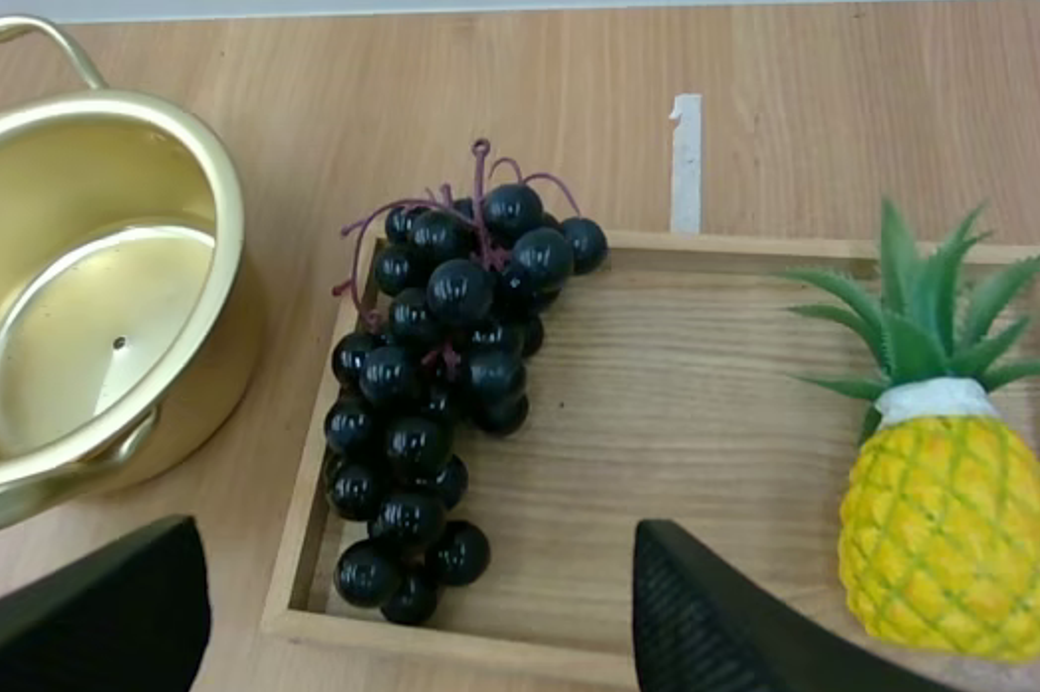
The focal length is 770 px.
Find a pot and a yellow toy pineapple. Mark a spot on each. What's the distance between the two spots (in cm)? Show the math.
Pot: at (66, 326), depth: about 33.5 cm
Yellow toy pineapple: at (961, 562), depth: about 18.9 cm
Offset in the image plane: about 31.3 cm
Depth offset = 33.5 - 18.9 = 14.6 cm
Total distance = sqrt(offset in the image plane^2 + depth offset^2) = sqrt(31.3^2 + 14.6^2) = 34.5 cm
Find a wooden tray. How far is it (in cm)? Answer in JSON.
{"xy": [669, 413], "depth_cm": 27.6}
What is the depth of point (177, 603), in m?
0.108
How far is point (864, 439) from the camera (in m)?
0.249
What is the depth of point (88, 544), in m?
0.294
